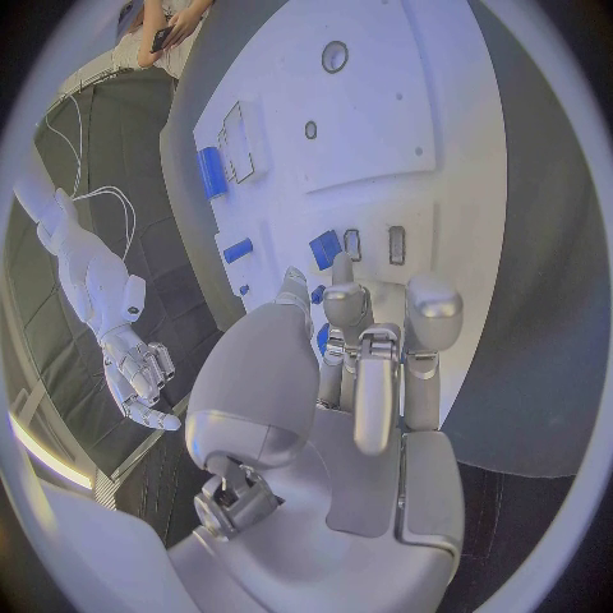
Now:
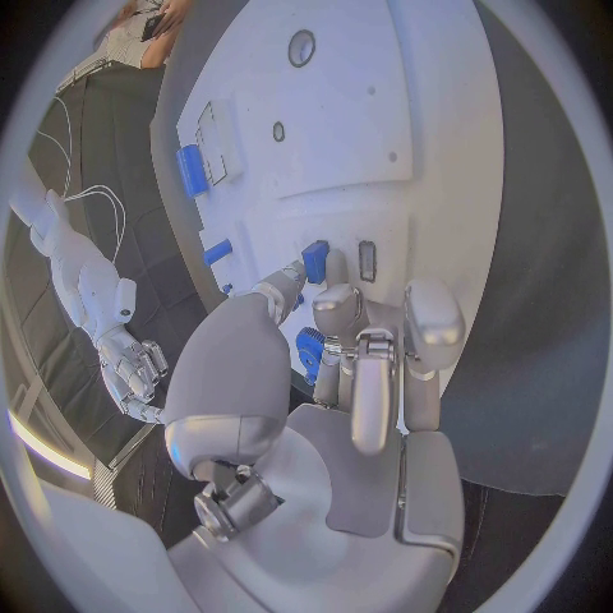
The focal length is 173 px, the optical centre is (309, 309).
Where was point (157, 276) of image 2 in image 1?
[164, 286]
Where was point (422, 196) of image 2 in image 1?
[443, 185]
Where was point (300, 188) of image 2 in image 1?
[332, 181]
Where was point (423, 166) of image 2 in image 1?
[443, 159]
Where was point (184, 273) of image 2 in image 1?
[191, 285]
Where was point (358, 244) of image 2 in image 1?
[388, 230]
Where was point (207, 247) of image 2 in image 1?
[225, 247]
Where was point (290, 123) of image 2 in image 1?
[323, 122]
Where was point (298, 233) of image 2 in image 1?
[327, 224]
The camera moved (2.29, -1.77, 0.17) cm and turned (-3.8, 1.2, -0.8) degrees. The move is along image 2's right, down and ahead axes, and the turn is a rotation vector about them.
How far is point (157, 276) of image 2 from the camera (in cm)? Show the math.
Match in image 1: (164, 286)
Lens distortion: too large to triangulate
Depth ≈ 78.9 cm
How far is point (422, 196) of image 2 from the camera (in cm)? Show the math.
Match in image 1: (443, 185)
Lens distortion: too large to triangulate
Depth ≈ 7.6 cm
